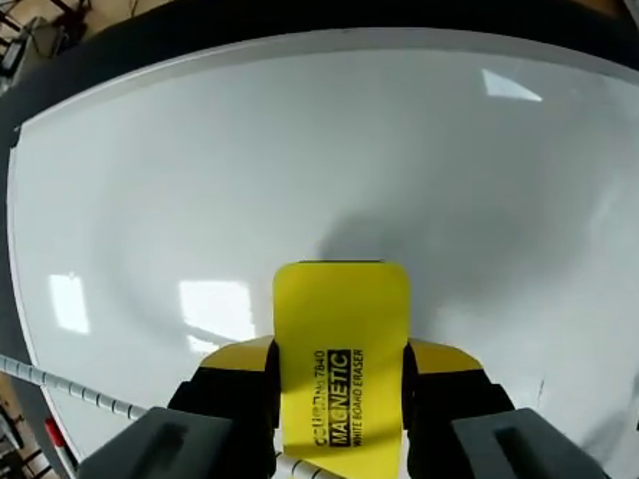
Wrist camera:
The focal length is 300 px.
I'm trying to figure out if the eraser @ (x=341, y=340) or the surface at (x=241, y=133) is closer to the camera. Which? Return JSON.
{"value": "eraser @ (x=341, y=340)"}
How distant is the surface at (x=376, y=367) from the eraser @ (x=341, y=340) (centimetres)? Return JSON.
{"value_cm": 1.5}
distance from camera to the surface at (x=413, y=308) (centimetres)? Return JSON.
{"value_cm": 15.4}
The surface at (x=376, y=249) or the surface at (x=376, y=367), which one's closer? Return JSON.
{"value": "surface at (x=376, y=367)"}
In this picture, how far from the camera is the surface at (x=564, y=110) (centimetres)? Return JSON.
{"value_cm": 13.7}
Tell me the distance from the viewpoint to the surface at (x=469, y=312). I need it in centimetres. Return JSON.
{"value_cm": 15.2}
How much distance lies between the surface at (x=376, y=249) and the surface at (x=241, y=133), point to point (centimetres)? Return JSON.
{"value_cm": 9.6}
